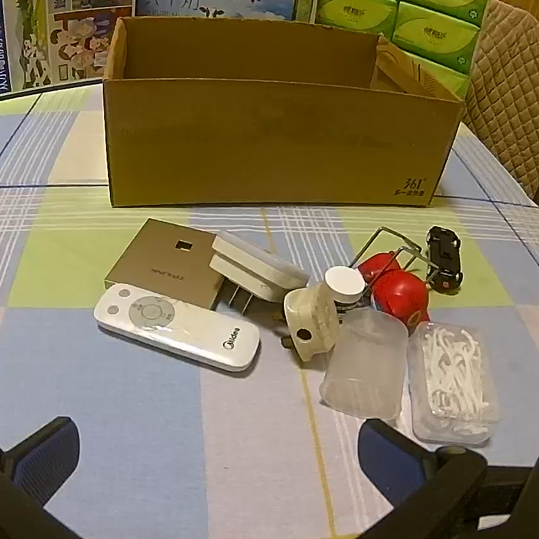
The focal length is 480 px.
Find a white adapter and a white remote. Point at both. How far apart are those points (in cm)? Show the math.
White adapter: pixel (254, 269), depth ≈ 32.1 cm
White remote: pixel (225, 342), depth ≈ 32.1 cm
Difference in the image plane ≈ 5.2 cm
Depth difference = 32.1 - 32.1 = 0.0 cm
Total distance = √(difference in the image plane² + depth difference²) = √(5.2² + 0.0²) = 5.2 cm
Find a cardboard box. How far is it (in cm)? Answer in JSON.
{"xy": [218, 110], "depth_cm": 37.1}
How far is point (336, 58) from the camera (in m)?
0.541
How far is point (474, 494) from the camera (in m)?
0.080
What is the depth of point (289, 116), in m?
0.382
